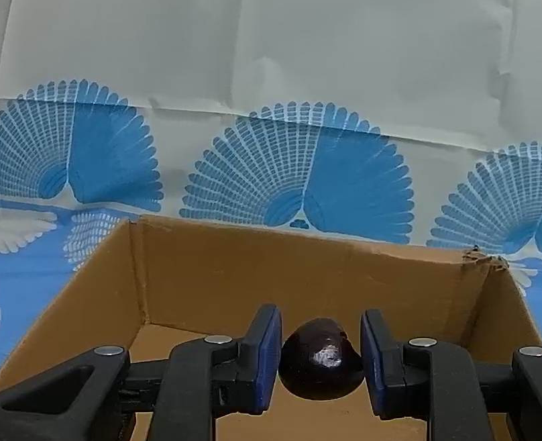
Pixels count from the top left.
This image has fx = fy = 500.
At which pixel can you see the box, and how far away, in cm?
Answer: column 300, row 275, 37.2 cm
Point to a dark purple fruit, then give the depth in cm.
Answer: column 322, row 359, 12.6 cm
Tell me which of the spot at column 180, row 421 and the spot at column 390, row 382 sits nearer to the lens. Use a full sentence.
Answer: Of the spot at column 180, row 421 and the spot at column 390, row 382, the one in front from the camera's view is the spot at column 180, row 421.
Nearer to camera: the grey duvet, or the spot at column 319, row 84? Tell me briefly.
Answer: I can't see the grey duvet here.
